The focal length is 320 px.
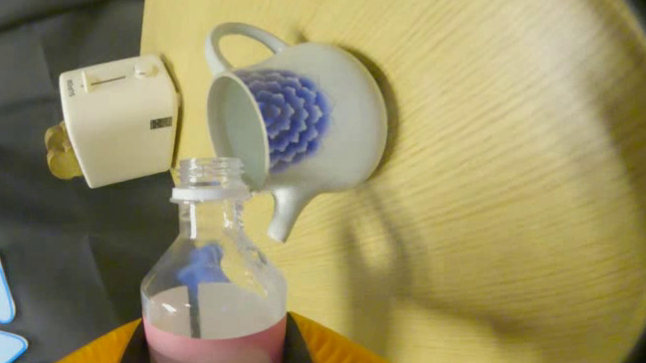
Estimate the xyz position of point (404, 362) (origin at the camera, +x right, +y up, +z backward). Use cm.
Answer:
(7.0, -13.6, -18.4)

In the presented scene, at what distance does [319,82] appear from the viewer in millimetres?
126

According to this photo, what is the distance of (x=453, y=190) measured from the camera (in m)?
0.137

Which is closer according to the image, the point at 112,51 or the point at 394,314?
the point at 394,314

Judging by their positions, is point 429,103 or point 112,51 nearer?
point 429,103

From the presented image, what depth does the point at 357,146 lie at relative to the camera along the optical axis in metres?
0.137

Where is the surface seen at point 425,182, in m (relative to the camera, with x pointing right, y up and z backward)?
(0.050, 0.000, -0.149)

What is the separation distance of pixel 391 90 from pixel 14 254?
0.600 meters

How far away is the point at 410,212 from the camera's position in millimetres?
161

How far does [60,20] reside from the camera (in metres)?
0.374

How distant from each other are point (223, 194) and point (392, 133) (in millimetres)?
90

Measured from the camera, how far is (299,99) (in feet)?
0.389

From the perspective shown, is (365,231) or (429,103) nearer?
(429,103)

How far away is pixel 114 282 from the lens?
425mm

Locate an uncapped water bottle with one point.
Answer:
[214,319]

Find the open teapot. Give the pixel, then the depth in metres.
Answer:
(300, 120), 0.118 metres

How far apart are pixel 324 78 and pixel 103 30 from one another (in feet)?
1.877

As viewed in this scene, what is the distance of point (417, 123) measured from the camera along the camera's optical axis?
14.0 cm

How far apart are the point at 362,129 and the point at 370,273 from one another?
0.110m
